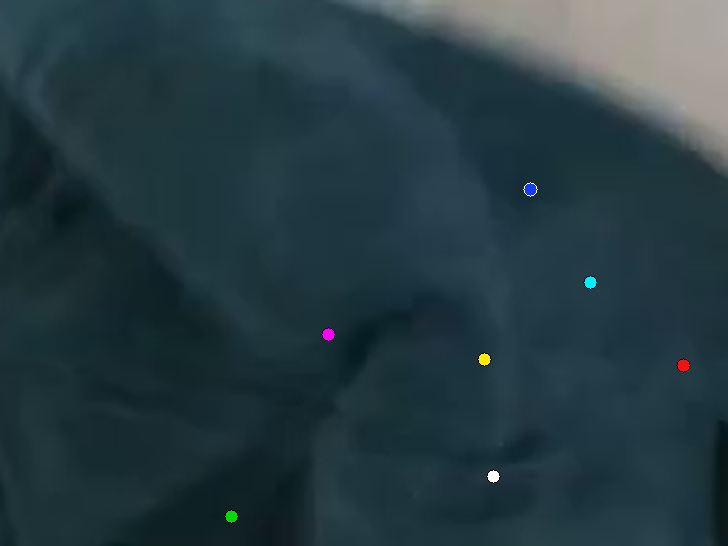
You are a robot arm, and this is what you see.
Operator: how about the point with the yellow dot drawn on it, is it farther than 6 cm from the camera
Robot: Yes.
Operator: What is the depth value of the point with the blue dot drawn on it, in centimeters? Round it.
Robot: 17 cm.
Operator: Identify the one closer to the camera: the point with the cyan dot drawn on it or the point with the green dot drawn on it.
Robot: The point with the green dot drawn on it.
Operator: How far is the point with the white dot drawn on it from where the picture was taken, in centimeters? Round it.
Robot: 15 cm.
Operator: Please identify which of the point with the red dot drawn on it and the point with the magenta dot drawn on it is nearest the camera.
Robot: The point with the magenta dot drawn on it.
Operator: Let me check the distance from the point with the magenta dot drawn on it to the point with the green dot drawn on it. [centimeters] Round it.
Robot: 6 cm.
